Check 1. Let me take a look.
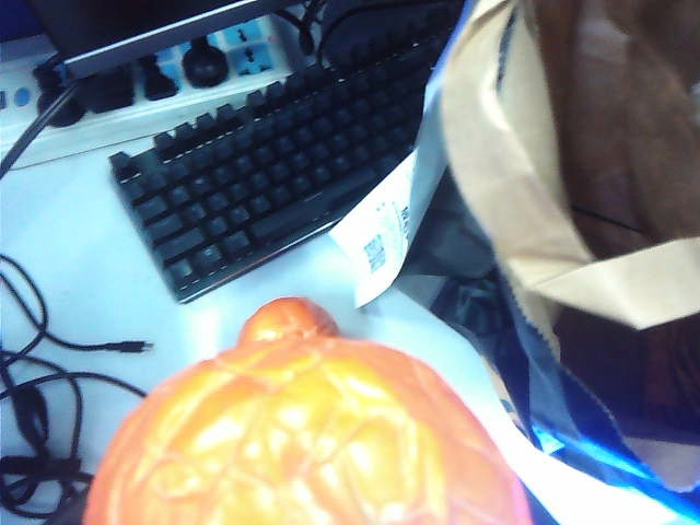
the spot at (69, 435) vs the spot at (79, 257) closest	the spot at (69, 435)
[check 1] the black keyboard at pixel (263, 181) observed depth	41cm
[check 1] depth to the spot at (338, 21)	48cm
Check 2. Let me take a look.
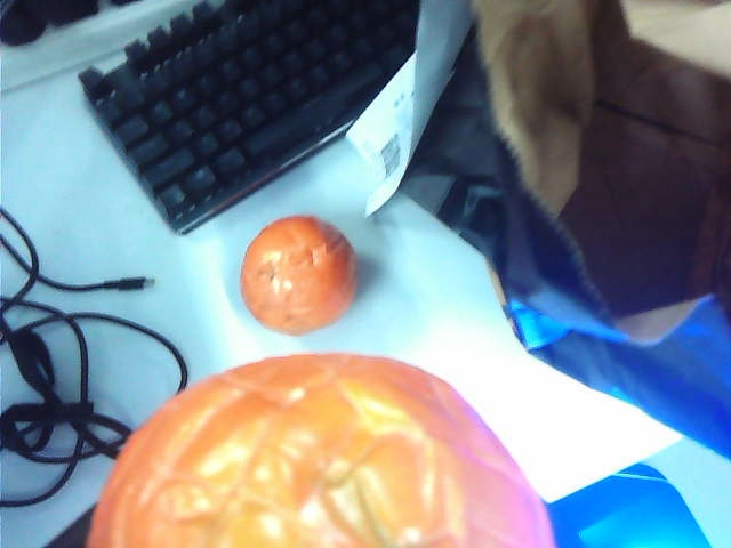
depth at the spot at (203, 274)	38cm
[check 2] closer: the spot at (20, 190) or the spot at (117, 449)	the spot at (117, 449)
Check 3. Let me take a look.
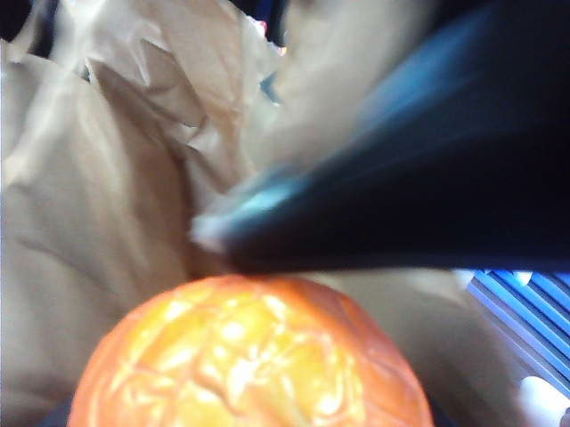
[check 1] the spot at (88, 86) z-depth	41cm
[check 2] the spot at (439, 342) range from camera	37cm
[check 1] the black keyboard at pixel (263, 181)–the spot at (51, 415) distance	24cm
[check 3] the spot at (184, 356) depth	7cm
